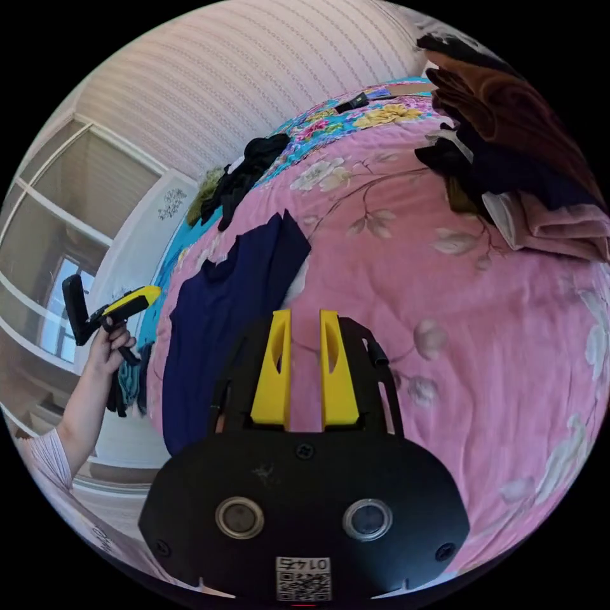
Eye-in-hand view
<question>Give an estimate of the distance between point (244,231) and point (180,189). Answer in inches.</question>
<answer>Best guess: 62.1 inches.</answer>
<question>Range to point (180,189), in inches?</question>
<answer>Looks like 45.3 inches.</answer>
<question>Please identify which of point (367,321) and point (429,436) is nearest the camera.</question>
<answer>Point (429,436).</answer>
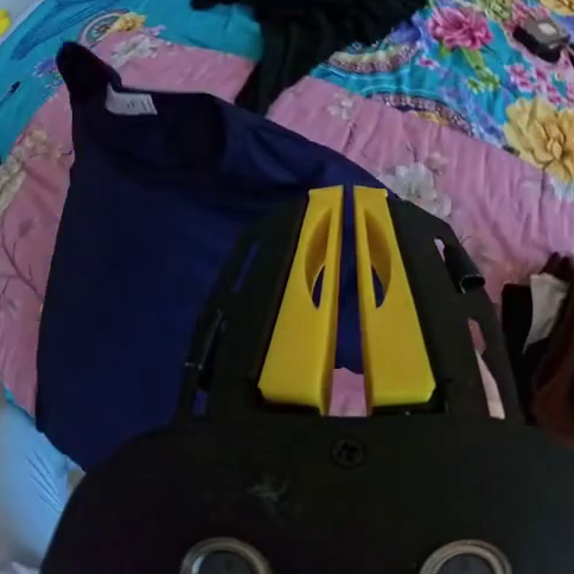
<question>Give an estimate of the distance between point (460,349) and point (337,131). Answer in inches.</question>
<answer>Best guess: 20.6 inches.</answer>
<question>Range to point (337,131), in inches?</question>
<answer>Looks like 20.0 inches.</answer>
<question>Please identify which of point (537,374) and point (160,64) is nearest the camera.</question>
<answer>Point (537,374).</answer>
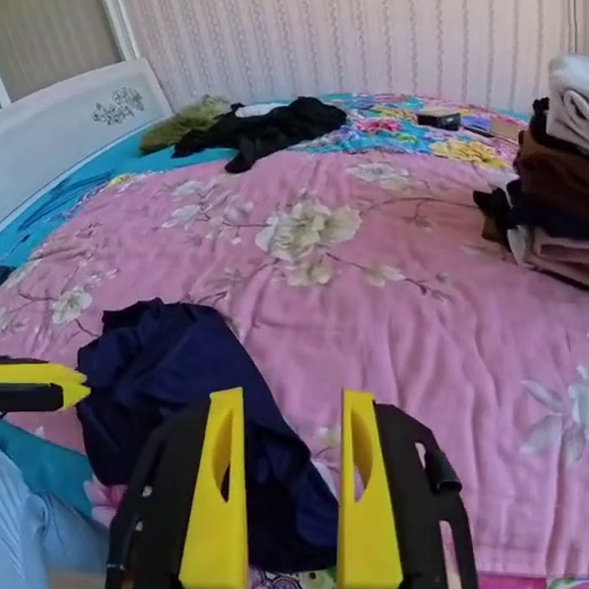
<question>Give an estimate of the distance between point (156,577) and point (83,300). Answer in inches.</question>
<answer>Best guess: 20.1 inches.</answer>
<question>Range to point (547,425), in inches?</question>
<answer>Looks like 8.4 inches.</answer>
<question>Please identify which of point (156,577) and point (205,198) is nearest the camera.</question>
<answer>Point (156,577).</answer>
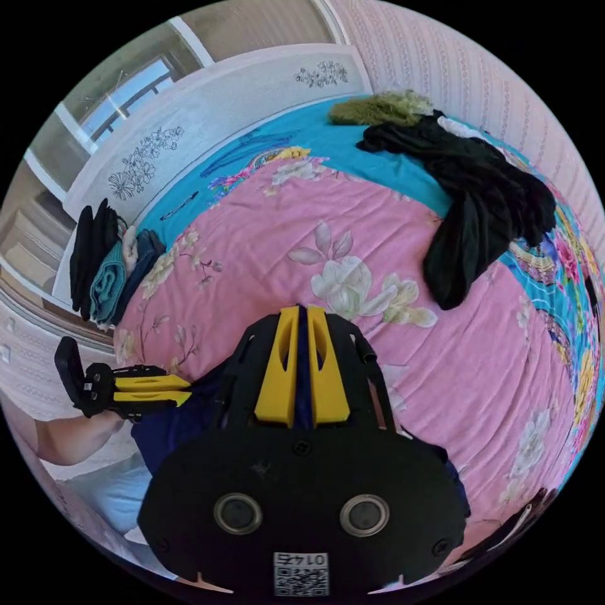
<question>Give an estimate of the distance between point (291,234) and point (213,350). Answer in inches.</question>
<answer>Best guess: 8.3 inches.</answer>
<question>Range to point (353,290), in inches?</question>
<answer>Looks like 8.3 inches.</answer>
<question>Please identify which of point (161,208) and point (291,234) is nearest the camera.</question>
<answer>Point (291,234).</answer>
